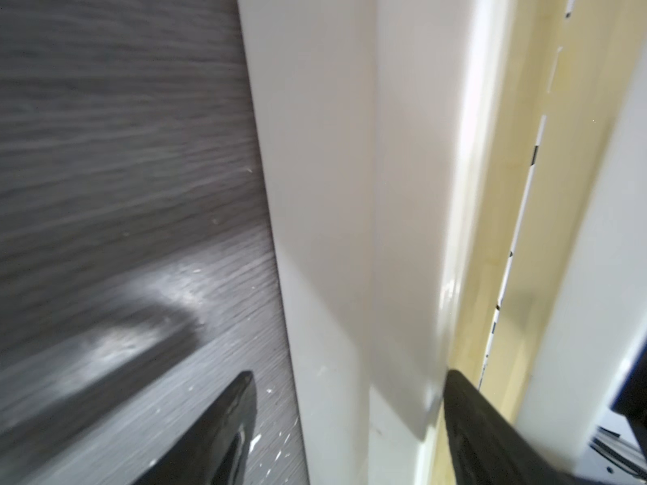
Query: Give me the range from the camera to the surface at (207,246).
Result: approx. 9.5 cm
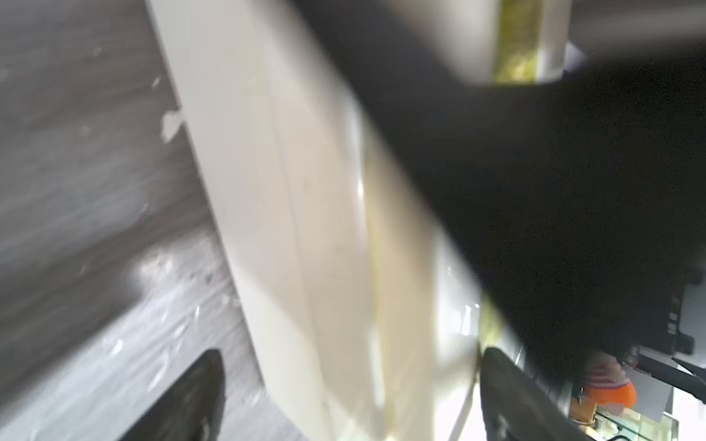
Query: Give me the range from the camera to the surface at (23,159).
Result: approx. 8.0 cm
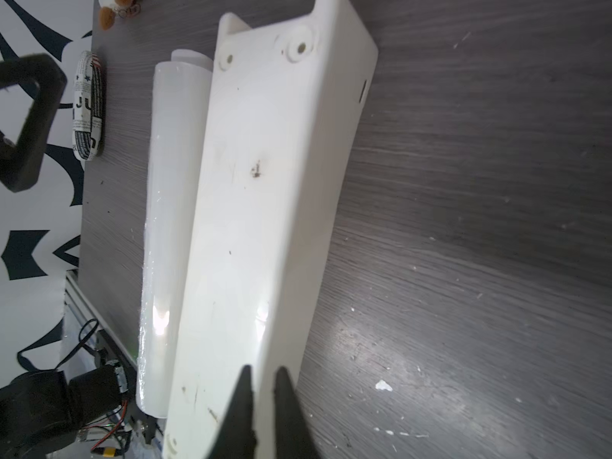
Query: Give me the range from the camera to the surface at (463,304).
Result: approx. 15.7 cm
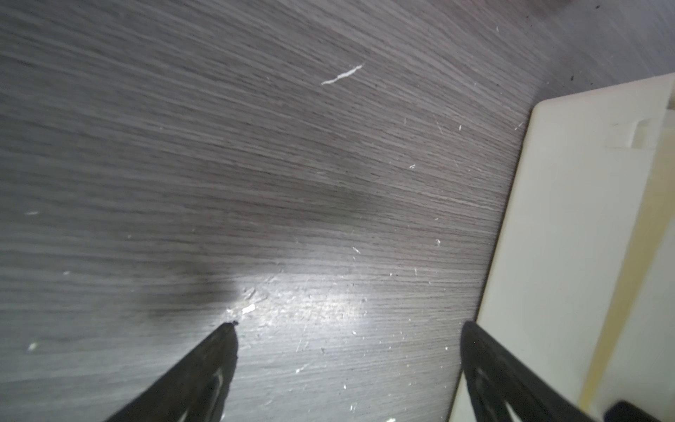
Query: Give me the range from the camera to the surface at (98,72).
Result: approx. 8.0 cm
